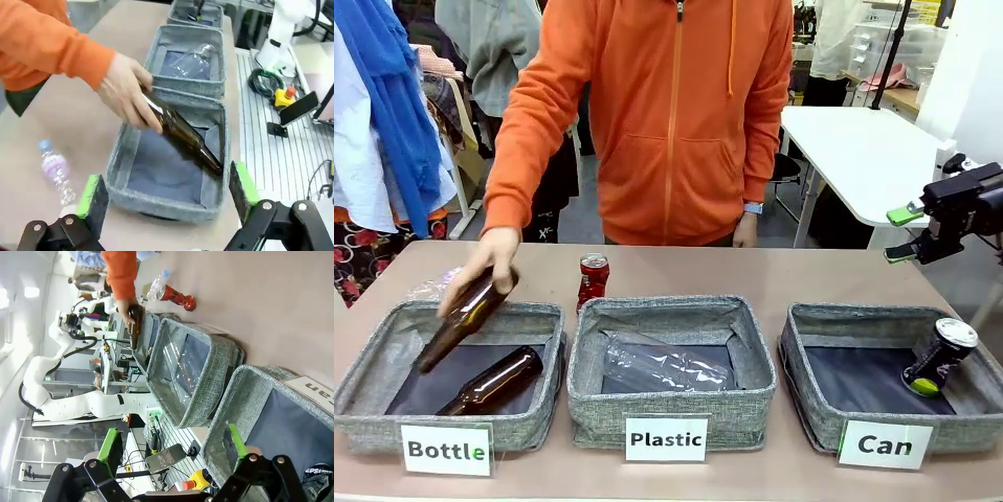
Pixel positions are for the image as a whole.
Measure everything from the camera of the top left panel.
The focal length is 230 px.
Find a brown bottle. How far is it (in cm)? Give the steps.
Position in the image: (182, 138)
Opposite edges: (176, 139), (190, 124)
Span in pixels = sqrt((190 - 176)^2 + (139 - 124)^2) = 21 px
Real span: about 4.6 cm
Depth = focal length * real span / span in pixels = 230 * 4.6 / 21 = 50.4 cm
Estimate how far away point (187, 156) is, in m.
0.52
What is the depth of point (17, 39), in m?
0.34
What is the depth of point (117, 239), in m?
0.39
